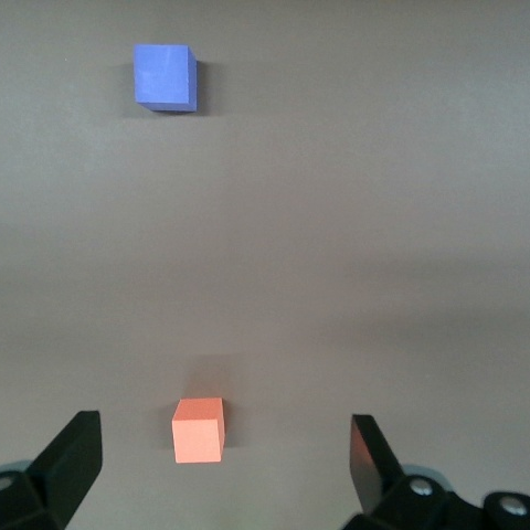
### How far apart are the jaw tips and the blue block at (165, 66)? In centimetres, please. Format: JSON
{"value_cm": 42.1}

